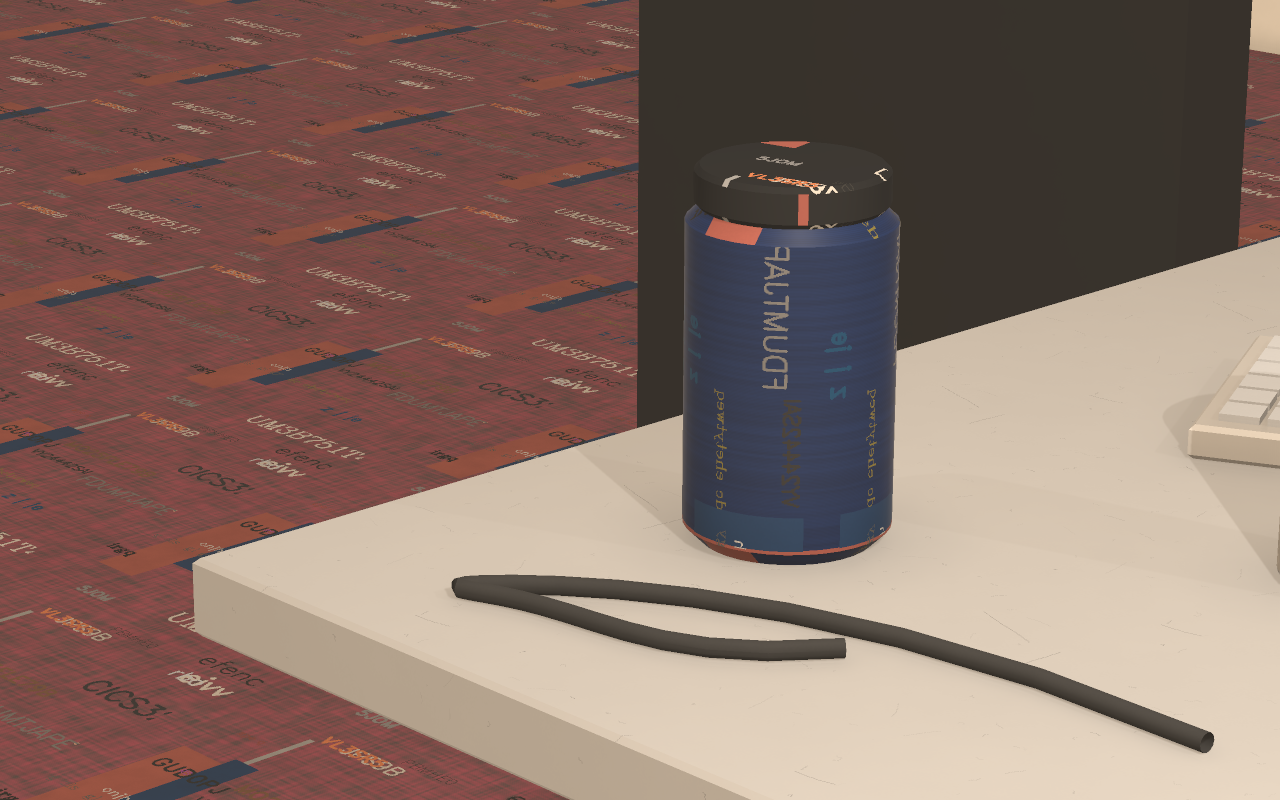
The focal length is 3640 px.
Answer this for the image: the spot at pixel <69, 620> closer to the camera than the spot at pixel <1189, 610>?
No
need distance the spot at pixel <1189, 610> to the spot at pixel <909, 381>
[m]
0.3 m
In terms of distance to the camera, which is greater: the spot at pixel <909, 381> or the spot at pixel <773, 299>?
The spot at pixel <909, 381>
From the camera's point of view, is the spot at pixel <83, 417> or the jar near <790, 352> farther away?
The spot at pixel <83, 417>
